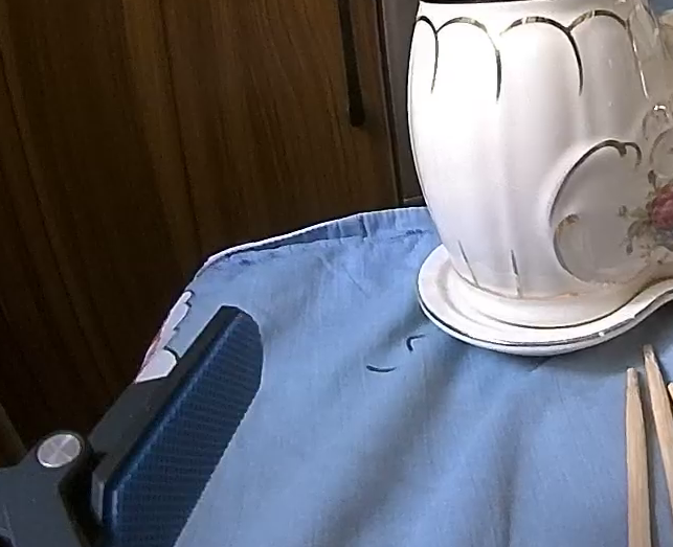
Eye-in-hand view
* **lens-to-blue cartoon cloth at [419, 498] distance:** 0.188 m.
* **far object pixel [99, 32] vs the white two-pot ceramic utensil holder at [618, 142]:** Pixel [99, 32].
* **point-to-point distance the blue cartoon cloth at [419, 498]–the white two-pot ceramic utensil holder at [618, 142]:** 0.125 m.
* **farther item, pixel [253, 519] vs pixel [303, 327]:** Pixel [303, 327].
